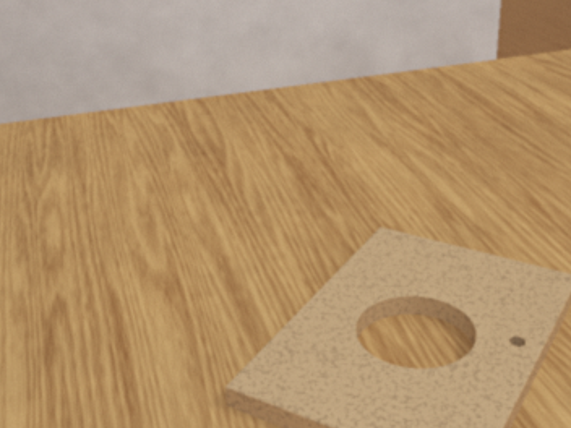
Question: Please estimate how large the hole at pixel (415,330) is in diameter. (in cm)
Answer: 4.5

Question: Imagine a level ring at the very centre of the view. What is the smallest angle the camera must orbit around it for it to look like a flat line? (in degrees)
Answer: 29

